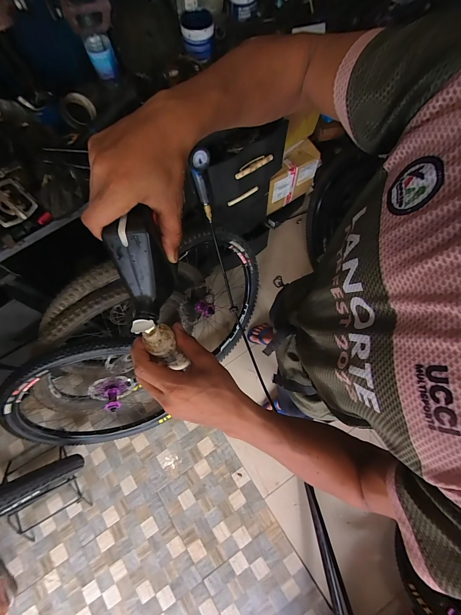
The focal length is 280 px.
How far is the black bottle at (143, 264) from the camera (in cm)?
30.9
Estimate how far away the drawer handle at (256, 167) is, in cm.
90.1
